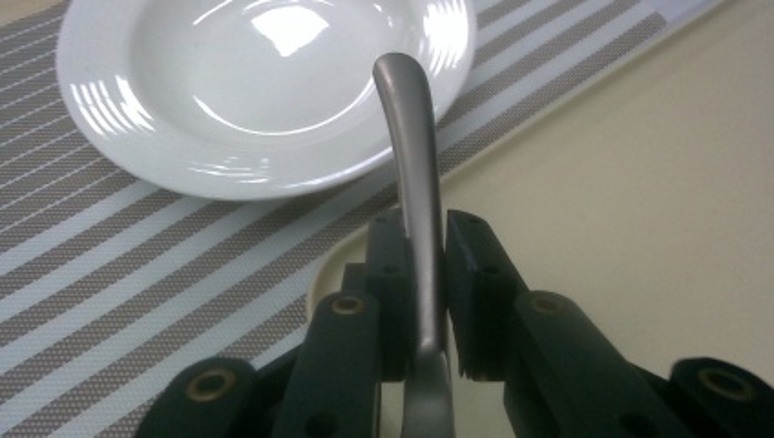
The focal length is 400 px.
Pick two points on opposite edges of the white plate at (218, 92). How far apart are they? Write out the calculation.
Actual size ~ 18.2 cm
Edge pixels: (64, 100), (453, 100)
Apparent size = 453 - 64 = 389 px
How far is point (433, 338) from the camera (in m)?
0.094
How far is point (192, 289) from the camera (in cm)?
18.2
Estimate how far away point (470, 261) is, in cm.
7.9
